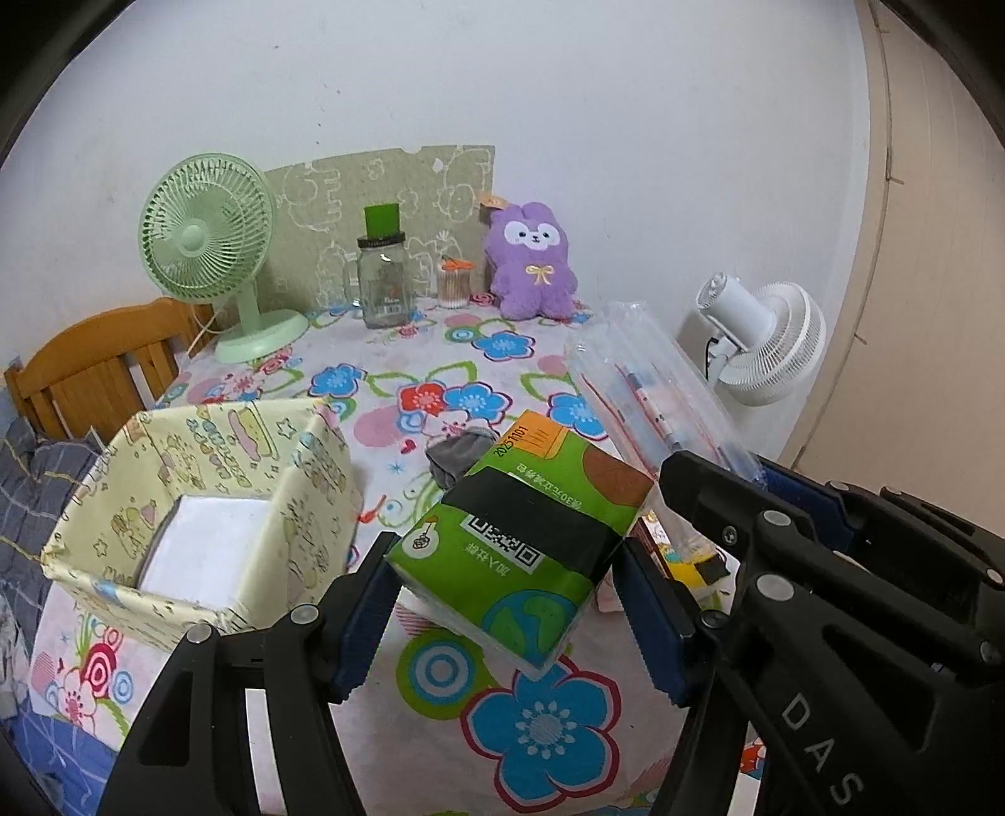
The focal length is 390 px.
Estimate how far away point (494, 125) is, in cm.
49.3
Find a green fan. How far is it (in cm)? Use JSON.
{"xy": [211, 252], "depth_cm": 33.7}
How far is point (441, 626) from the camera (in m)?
0.210
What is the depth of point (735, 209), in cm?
63.8
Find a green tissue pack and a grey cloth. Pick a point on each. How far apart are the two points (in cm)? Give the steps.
Green tissue pack: pixel (522, 540), depth ≈ 10.1 cm
Grey cloth: pixel (456, 456), depth ≈ 27.7 cm
Difference across the image ≈ 4.3 cm
Depth difference = 27.7 - 10.1 = 17.6 cm
Straight-line distance = sqrt(difference across the image^2 + depth difference^2) = sqrt(4.3^2 + 17.6^2) = 18.1 cm
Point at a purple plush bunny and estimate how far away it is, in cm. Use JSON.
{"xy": [532, 261], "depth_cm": 54.6}
